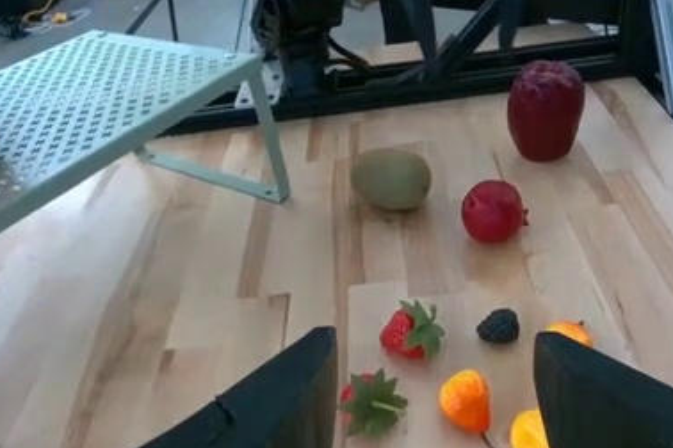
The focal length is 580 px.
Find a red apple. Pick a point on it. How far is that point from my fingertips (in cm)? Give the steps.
Where the fingertips would meet: pixel (437, 353), depth ≈ 11.0 cm
Red apple: pixel (547, 89), depth ≈ 48.0 cm
Ahead = object depth − fingertip depth = 48.0 − 11.0 = 37.0 cm
Right of the fingertips ≈ 12.6 cm
Down from the fingertips ≈ -15.5 cm
Total distance = √(ahead² + right² + down²) = √(37.0² + 12.6² + (-15.5)²) = 42.0 cm
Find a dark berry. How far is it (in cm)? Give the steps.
Location: (499, 328)
Edges: (477, 329), (519, 323)
Span in the image = √((519 − 477)² + (329 − 323)²) = 42 px
Real span ≈ 2.7 cm
Depth = focal length × real span / span in the image = 580 × 2.7 / 42 = 37.3 cm
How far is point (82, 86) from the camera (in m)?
0.433
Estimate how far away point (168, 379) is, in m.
0.384
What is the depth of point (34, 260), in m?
0.505
